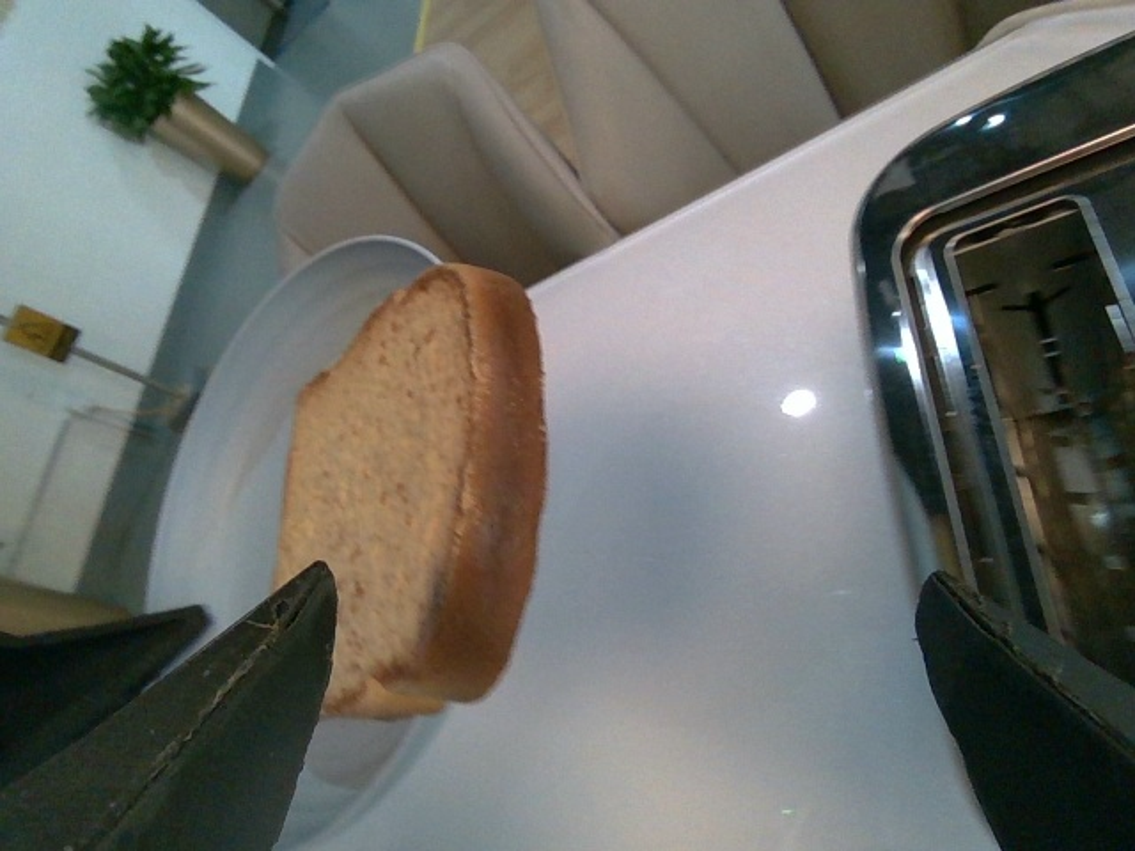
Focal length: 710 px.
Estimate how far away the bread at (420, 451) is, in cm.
17.0
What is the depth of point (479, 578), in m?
0.137
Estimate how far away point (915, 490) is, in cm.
20.6
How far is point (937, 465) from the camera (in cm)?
20.5
